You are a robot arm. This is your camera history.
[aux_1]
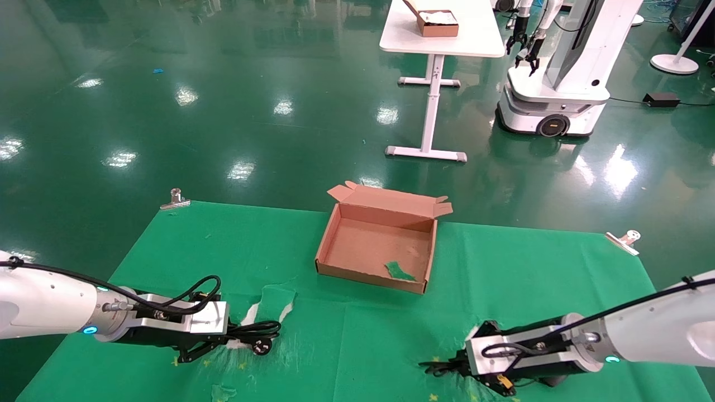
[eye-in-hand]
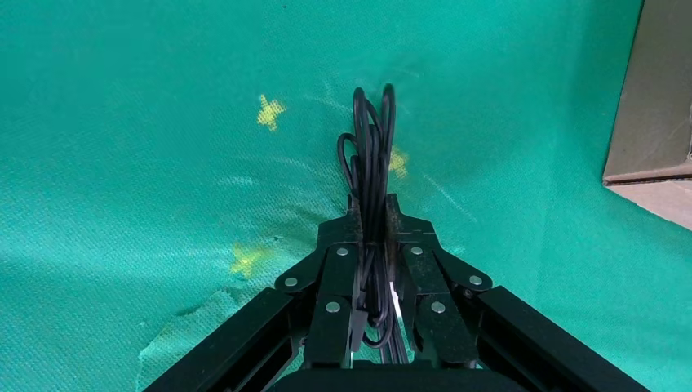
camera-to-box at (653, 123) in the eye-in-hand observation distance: 19.9 cm
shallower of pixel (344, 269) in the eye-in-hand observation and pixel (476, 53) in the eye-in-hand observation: pixel (344, 269) in the eye-in-hand observation
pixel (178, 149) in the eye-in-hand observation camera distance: 15.4 cm
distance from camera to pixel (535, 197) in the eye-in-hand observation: 20.7 cm
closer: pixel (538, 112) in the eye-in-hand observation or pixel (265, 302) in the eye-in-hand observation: pixel (265, 302) in the eye-in-hand observation
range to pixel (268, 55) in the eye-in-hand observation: 16.3 cm
